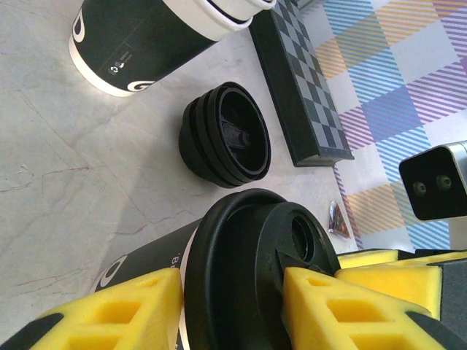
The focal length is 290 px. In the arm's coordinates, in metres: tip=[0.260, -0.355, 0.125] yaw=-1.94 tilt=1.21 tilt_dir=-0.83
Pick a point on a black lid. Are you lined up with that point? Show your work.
Black lid: pixel (253, 235)
Going straight down, the gripper lands at: (231, 284)
Error right in the image: about 0.001 m
Error up in the image: about 0.014 m
Image right, in the arm's axes = (cos(yaw), sin(yaw)) = (cos(-1.94), sin(-1.94)) = (-0.361, -0.933)
Image up, in the arm's axes = (-sin(yaw), cos(yaw)) = (0.933, -0.361)
Move = error right * image right + error up * image up = 0.001 * (-0.361, -0.933) + 0.014 * (0.933, -0.361) = (0.013, -0.006) m
New position = tip + move = (0.260, -0.355) + (0.013, -0.006) = (0.273, -0.361) m
Distance to move = sqrt(0.013^2 + (-0.006)^2) = 0.014 m
Lined up (within 0.02 m)? 0.014 < 0.02, so yes
